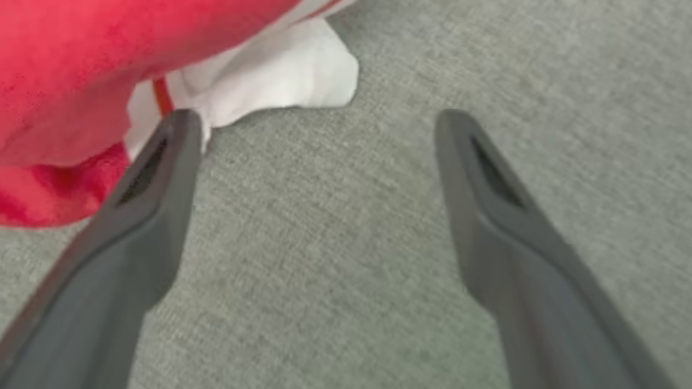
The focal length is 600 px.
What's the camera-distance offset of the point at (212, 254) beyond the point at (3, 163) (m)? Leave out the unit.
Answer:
0.032
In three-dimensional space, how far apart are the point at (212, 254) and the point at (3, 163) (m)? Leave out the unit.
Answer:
0.052
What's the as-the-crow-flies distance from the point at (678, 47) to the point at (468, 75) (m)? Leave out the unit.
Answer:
0.057
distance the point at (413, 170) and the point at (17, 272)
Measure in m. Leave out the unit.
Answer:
0.101
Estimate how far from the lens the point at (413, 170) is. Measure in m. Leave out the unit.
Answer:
0.149
